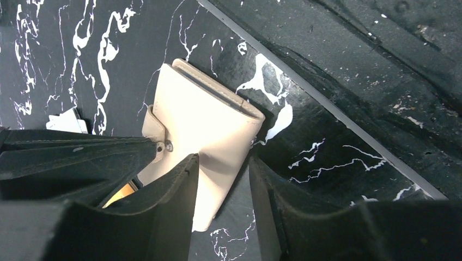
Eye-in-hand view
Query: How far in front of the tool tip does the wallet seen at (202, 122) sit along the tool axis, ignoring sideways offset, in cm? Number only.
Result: 1.6
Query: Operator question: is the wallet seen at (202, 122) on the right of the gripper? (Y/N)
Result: N
